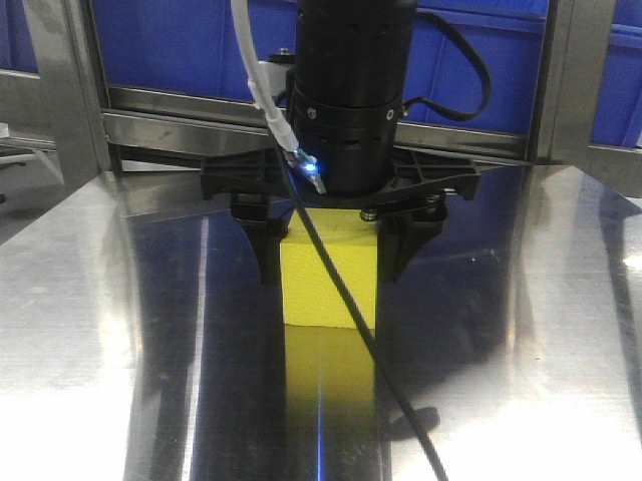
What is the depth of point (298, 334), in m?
0.325
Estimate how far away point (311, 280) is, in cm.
31.1
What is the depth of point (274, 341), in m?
0.355
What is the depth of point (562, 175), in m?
0.658
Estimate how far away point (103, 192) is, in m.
0.672
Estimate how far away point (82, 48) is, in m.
0.605
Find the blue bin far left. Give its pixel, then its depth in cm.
(17, 48), 69.9 cm
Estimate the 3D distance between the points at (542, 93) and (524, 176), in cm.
11.4
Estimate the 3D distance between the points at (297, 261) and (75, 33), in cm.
48.4
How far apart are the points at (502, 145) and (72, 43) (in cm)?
57.7
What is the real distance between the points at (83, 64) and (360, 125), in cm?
51.0
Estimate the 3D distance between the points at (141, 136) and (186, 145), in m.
0.060
